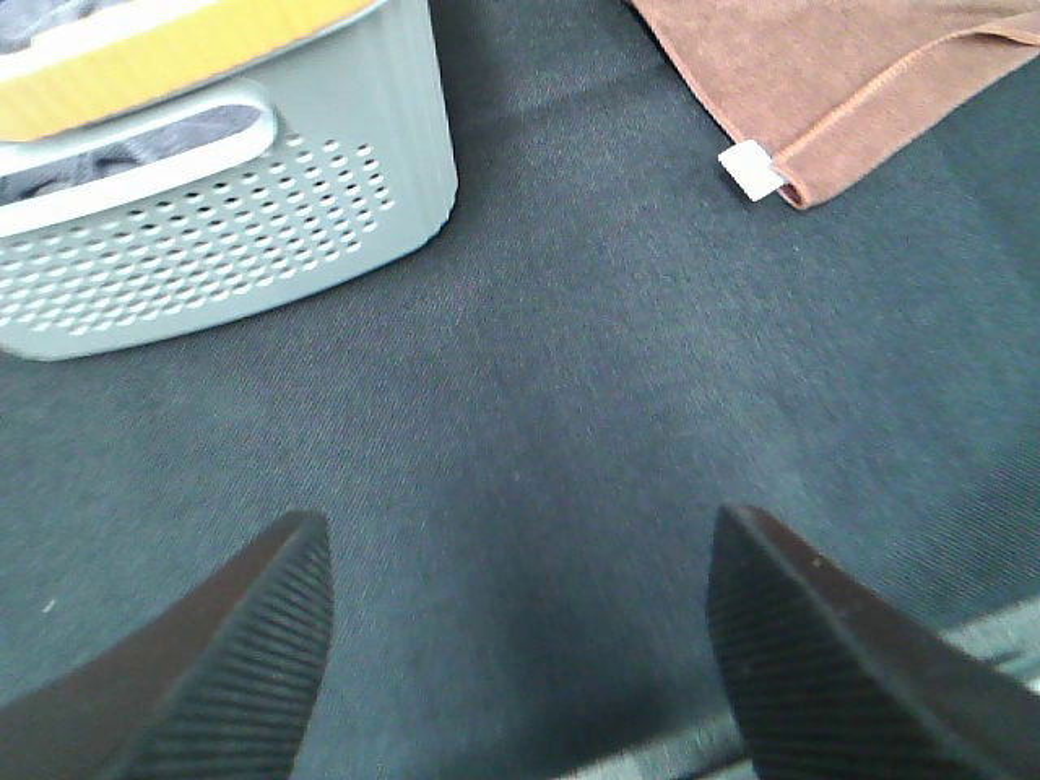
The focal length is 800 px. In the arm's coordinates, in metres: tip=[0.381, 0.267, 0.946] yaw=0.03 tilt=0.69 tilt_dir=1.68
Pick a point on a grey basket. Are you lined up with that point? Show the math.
Grey basket: pixel (225, 231)
Spot straight below the gripper: (538, 600)
Error right in the image ≈ -0.108 m
Error up in the image ≈ 0.121 m
Image right, in the arm's axes = (cos(yaw), sin(yaw)) = (cos(0.03), sin(0.03)) = (1.000, 0.030)
Image up, in the arm's axes = (-sin(yaw), cos(yaw)) = (-0.030, 1.000)
Move = error right × image right + error up × image up = -0.108 × (1.000, 0.030) + 0.121 × (-0.030, 1.000) = (-0.112, 0.118) m
Target = tip + move = (0.381, 0.267) + (-0.112, 0.118) = (0.269, 0.385) m
Length of the move = √((-0.112)² + 0.118²) = 0.163 m
Lined up (within 0.02 m)? 0.163 ≥ 0.02, so no
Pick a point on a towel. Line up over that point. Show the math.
Towel: pixel (832, 82)
Spot straight below the gripper: (538, 600)
Error right in the image ≈ 0.141 m
Error up in the image ≈ 0.239 m
Image right, in the arm's axes = (cos(yaw), sin(yaw)) = (cos(0.03), sin(0.03)) = (1.000, 0.030)
Image up, in the arm's axes = (-sin(yaw), cos(yaw)) = (-0.030, 1.000)
Move = error right × image right + error up × image up = 0.141 × (1.000, 0.030) + 0.239 × (-0.030, 1.000) = (0.134, 0.243) m
Target = tip + move = (0.381, 0.267) + (0.134, 0.243) = (0.515, 0.510) m
Length of the move = √(0.134² + 0.243²) = 0.277 m
Lined up already (within 0.02 m)? 0.277 ≥ 0.02, so no
